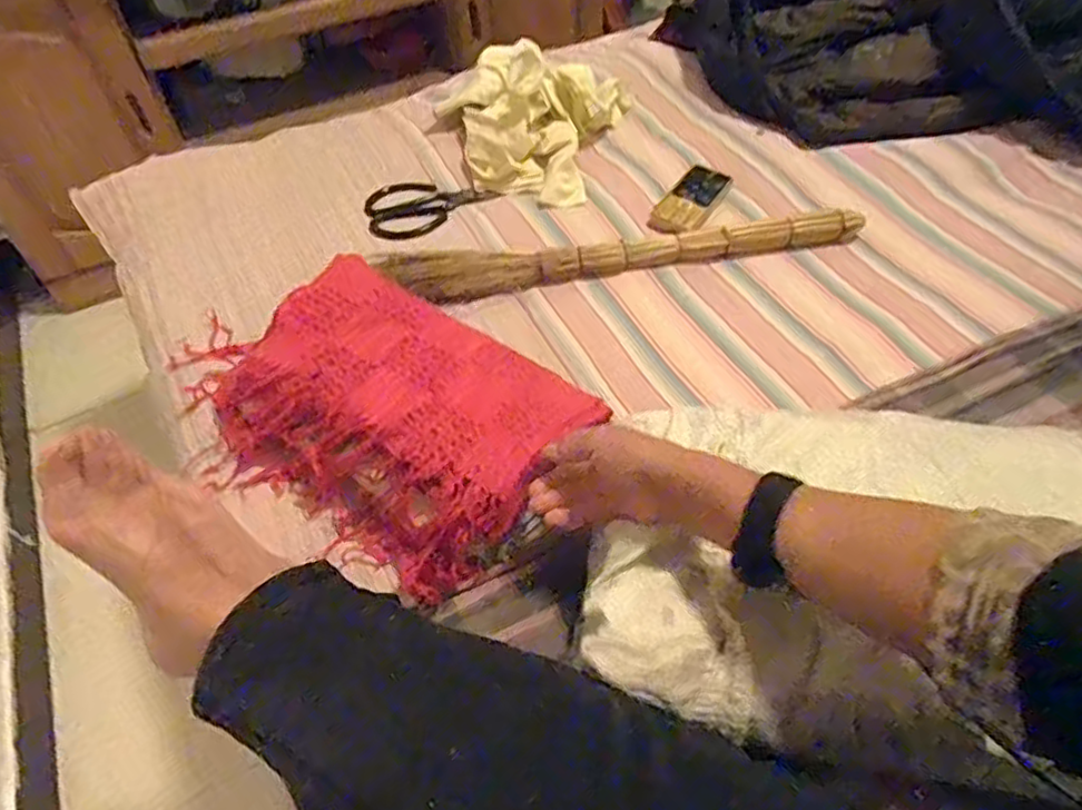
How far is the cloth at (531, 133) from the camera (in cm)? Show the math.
Edges: (433, 105), (582, 174)
Actual span ≈ 21.4 cm
Span in the image = √((582 - 433)² + (174 - 105)²) = 164 px
Focal length ≈ 730 px
Depth = focal length × actual span / span in the image = 730 × 21.4 / 164 = 95.3 cm
